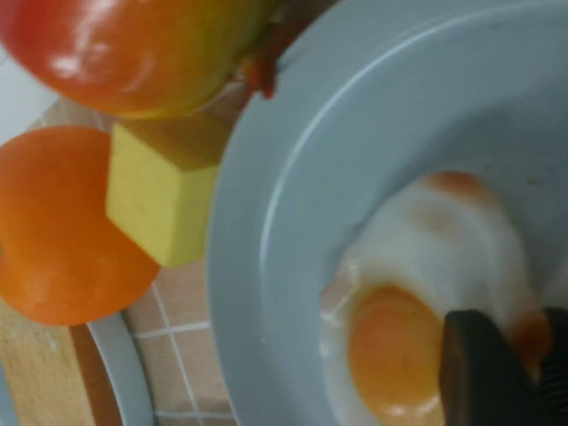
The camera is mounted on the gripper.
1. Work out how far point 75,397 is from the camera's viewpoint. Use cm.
27.6 cm
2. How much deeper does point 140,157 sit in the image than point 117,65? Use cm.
4.0 cm
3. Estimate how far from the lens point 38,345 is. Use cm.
29.3 cm
